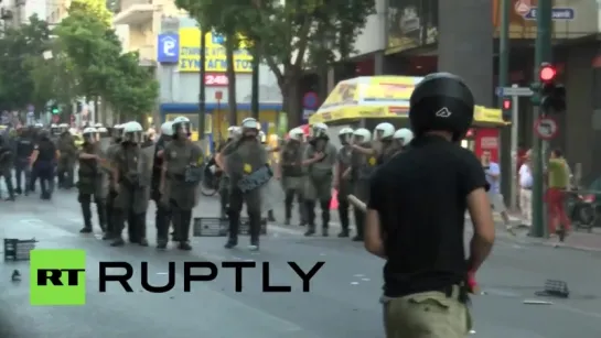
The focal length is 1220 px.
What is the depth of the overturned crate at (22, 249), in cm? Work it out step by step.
Opposite edges: (3, 242), (36, 242)
Actual size ~ 39.5 cm
Size in the image = 36 - 3 = 33 px
Distance = focal length * actual size / size in the image = 1220 * 39.5 / 33 = 1460.3 cm
